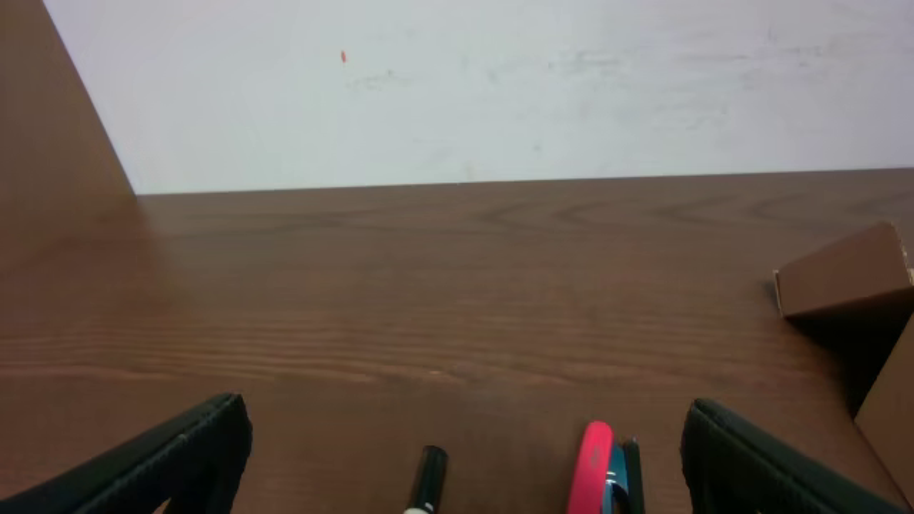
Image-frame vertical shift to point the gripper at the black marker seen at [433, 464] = Down
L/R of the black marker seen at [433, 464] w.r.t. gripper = Left
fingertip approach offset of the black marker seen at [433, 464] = 11 cm
